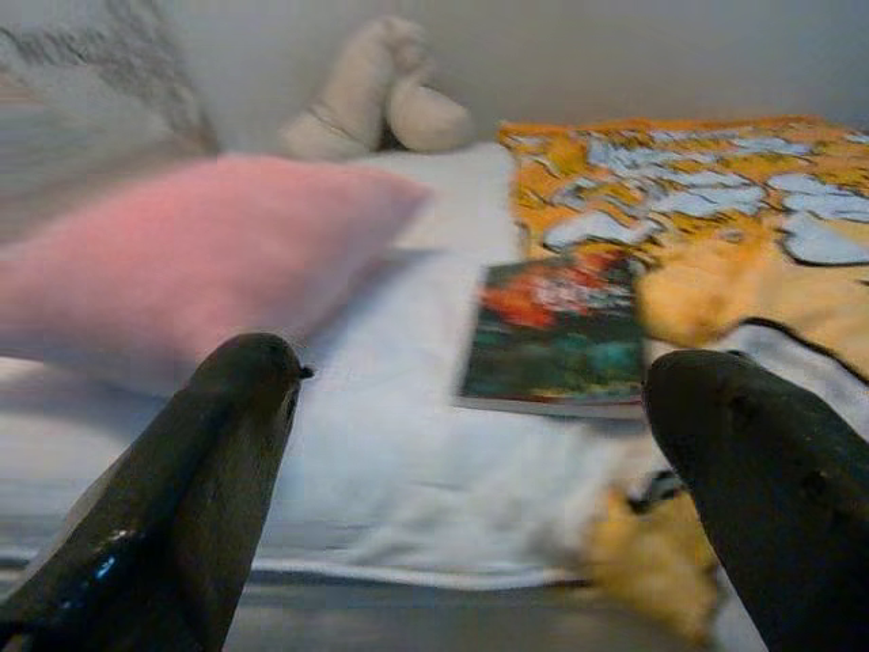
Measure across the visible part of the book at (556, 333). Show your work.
Real span ≈ 13.4 cm
Edges: (472, 331), (642, 336)
Span in the image = sqrt((642 - 472)^2 + (336 - 331)^2) = 170 px
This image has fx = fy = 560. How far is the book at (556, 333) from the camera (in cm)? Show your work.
Depth = focal length * real span / span in the image = 560 * 13.4 / 170 = 44.1 cm
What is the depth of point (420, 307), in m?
0.532
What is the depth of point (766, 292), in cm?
37.9
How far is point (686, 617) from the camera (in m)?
0.325
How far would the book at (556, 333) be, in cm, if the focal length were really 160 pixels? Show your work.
Depth = focal length * real span / span in the image = 160 * 13.4 / 170 = 12.6 cm
